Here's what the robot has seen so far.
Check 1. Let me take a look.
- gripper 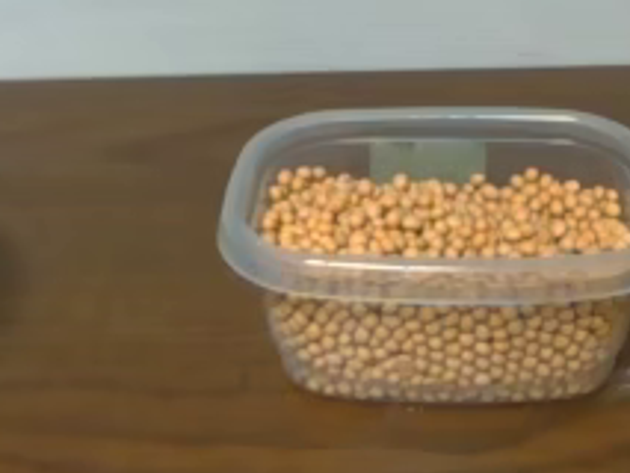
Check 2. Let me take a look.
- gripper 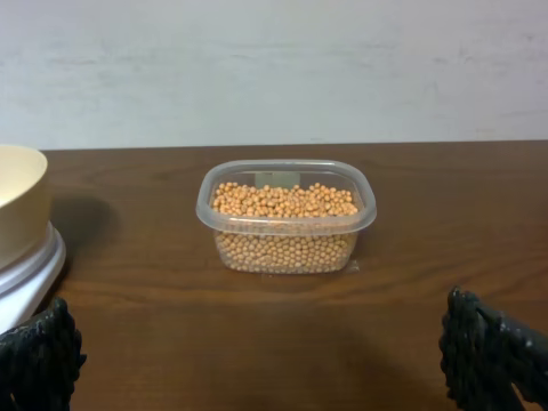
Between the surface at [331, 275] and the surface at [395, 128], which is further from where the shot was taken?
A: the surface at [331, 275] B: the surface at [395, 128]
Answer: B: the surface at [395, 128]
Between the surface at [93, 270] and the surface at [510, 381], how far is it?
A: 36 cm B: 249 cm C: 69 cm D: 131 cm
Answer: A: 36 cm
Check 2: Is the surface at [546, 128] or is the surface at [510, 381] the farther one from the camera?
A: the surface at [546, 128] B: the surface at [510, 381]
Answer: A: the surface at [546, 128]
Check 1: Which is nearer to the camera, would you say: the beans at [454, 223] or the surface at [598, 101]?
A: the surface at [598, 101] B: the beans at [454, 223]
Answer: B: the beans at [454, 223]
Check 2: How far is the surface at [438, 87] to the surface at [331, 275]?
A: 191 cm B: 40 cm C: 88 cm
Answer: B: 40 cm
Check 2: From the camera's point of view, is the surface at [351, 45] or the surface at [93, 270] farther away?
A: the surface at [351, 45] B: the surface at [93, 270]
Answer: A: the surface at [351, 45]
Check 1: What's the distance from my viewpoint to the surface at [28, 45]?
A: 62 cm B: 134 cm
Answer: A: 62 cm
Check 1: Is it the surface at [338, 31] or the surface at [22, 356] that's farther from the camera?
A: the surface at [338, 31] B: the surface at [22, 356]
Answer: A: the surface at [338, 31]
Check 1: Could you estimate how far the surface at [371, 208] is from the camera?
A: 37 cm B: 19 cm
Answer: A: 37 cm
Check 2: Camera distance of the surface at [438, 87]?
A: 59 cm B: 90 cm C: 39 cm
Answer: A: 59 cm
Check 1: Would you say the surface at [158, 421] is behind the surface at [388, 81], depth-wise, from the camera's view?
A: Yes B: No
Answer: B: No
